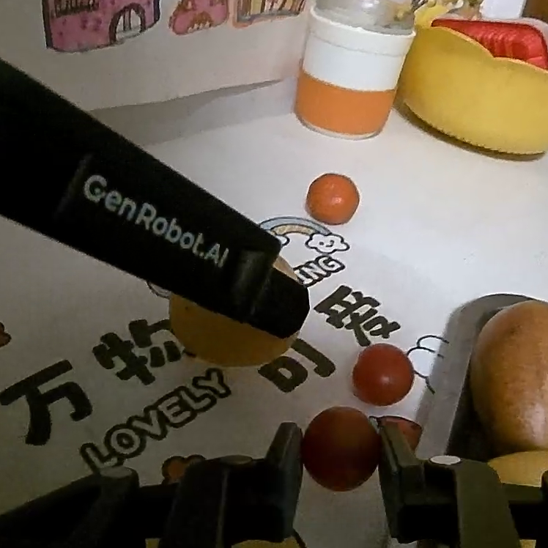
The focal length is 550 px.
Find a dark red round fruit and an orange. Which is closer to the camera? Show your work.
Dark red round fruit: pixel (340, 464), depth ≈ 12.8 cm
Orange: pixel (332, 197), depth ≈ 30.7 cm
Compare the depths: 12.8 < 30.7
Answer: dark red round fruit
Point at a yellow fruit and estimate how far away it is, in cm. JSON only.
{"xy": [524, 464], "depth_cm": 14.1}
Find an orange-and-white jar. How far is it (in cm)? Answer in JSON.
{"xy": [349, 88], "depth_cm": 39.4}
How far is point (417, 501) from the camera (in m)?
0.094
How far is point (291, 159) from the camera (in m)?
0.377
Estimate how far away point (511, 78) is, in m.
0.384
